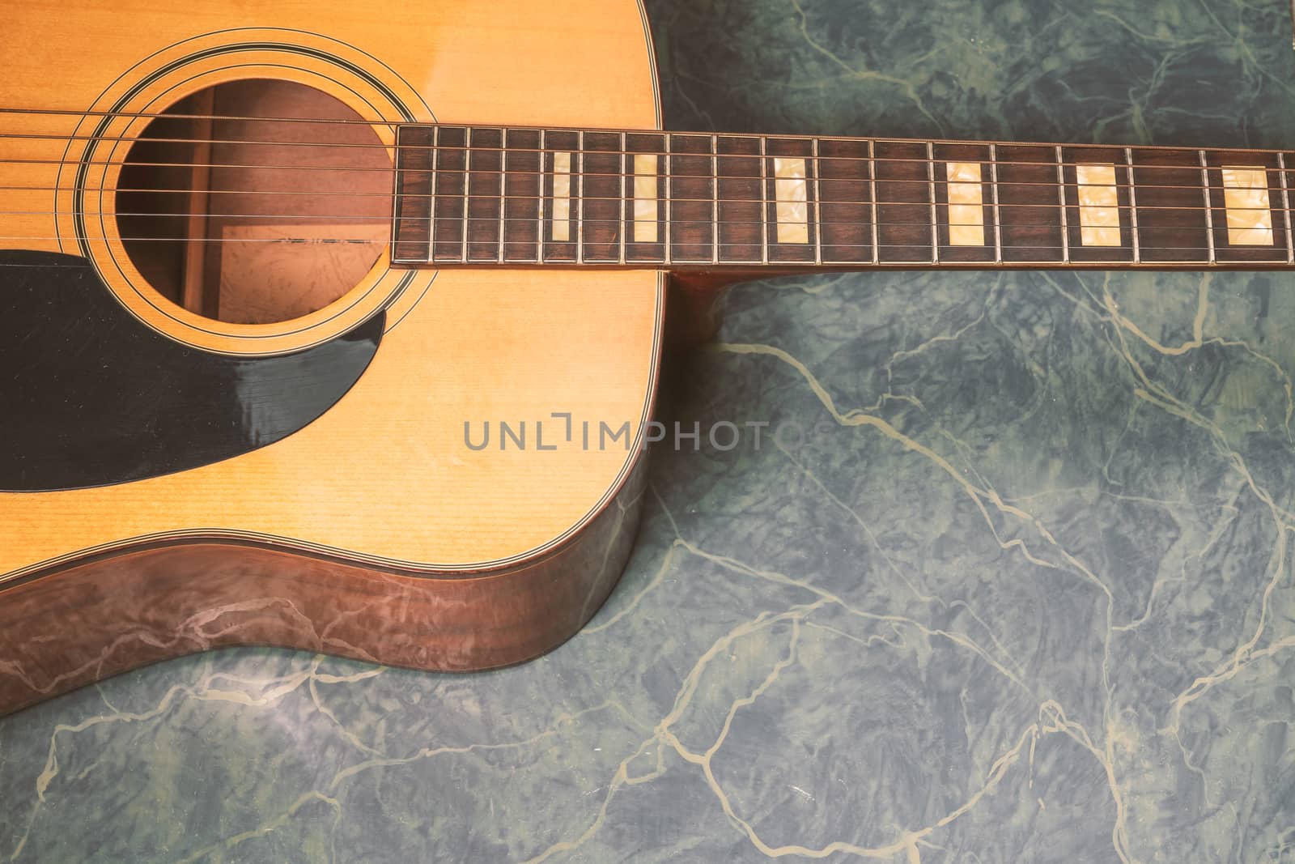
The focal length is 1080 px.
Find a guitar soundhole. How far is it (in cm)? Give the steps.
Pixel: (254, 201)
Edge pixels: (116, 216), (388, 185)
Span in the image = sqrt((388 - 116)^2 + (216 - 185)^2) = 274 px
True span: about 11.2 cm
Depth = focal length * true span / span in the image = 1080 * 11.2 / 274 = 44.1 cm
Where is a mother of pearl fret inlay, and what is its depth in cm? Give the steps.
Pixel: (645, 197)
Edge pixels: (645, 153), (645, 242)
Span in the image = 242 - 153 = 89 px
True span: about 3.3 cm
Depth = focal length * true span / span in the image = 1080 * 3.3 / 89 = 40.0 cm
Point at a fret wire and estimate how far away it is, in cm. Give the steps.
Pixel: (434, 196)
Edge pixels: (429, 263), (438, 125)
Span in the image = sqrt((438 - 429)^2 + (263 - 125)^2) = 138 px
True span: about 5.1 cm
Depth = focal length * true span / span in the image = 1080 * 5.1 / 138 = 39.9 cm
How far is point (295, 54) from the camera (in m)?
0.410
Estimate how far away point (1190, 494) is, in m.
0.488
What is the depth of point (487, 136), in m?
0.405
